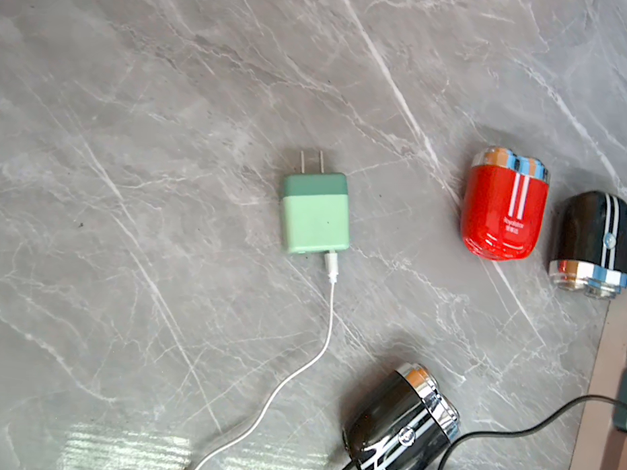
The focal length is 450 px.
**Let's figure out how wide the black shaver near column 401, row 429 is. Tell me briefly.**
6.7 centimeters, roughly.

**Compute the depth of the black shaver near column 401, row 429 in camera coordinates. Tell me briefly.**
Depth: 27.5 centimeters.

